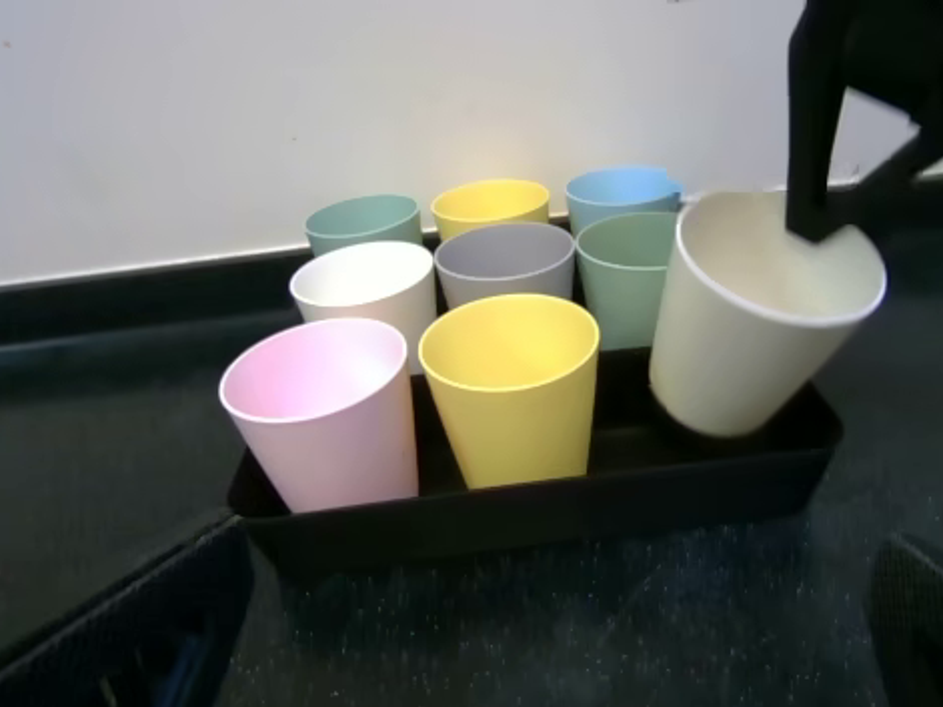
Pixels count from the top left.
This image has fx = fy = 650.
width across the pink cup at (313, 389):
64 millimetres
